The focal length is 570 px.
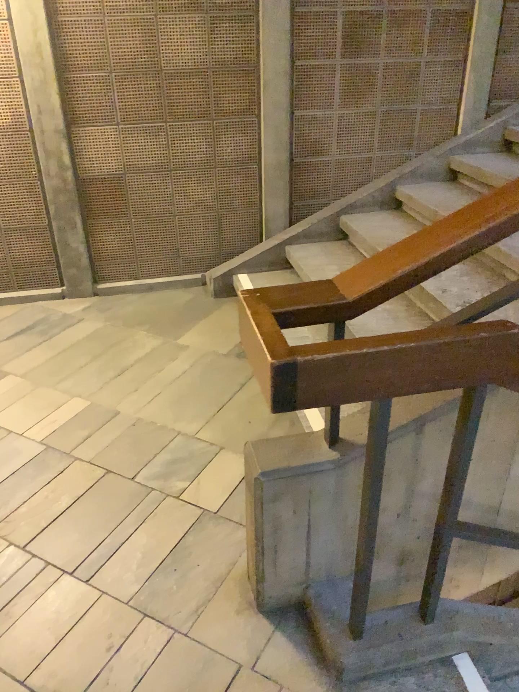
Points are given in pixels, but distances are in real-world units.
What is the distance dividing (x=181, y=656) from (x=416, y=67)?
10.3ft

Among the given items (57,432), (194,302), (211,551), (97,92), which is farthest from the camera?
(194,302)

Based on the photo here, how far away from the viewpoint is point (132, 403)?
2.48 m

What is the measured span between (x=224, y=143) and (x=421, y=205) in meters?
1.15

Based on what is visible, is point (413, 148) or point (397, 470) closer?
point (397, 470)

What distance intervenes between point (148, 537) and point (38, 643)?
0.42 metres

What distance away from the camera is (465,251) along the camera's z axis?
47.0 inches

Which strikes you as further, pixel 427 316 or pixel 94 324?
pixel 94 324

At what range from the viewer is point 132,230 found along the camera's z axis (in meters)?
3.34

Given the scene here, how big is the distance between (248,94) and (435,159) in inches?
46.5

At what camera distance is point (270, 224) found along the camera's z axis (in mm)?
3475

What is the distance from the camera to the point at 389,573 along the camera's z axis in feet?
5.30

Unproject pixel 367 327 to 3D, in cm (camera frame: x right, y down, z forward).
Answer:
(45, -5, 238)

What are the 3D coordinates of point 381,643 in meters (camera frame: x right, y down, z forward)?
(0.31, 0.77, 1.44)

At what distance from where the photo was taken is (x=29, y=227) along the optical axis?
3.21 meters

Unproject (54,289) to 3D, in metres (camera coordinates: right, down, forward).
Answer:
(-1.21, -0.29, 3.40)

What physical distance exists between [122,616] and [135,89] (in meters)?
2.52

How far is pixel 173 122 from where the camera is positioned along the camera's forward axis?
3107 millimetres

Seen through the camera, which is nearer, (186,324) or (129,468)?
(129,468)

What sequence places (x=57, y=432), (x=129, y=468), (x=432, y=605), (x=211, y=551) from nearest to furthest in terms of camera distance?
(x=432, y=605) → (x=211, y=551) → (x=129, y=468) → (x=57, y=432)

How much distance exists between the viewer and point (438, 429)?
139 centimetres

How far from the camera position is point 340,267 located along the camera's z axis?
3037 mm

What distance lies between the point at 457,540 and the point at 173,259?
2360 millimetres
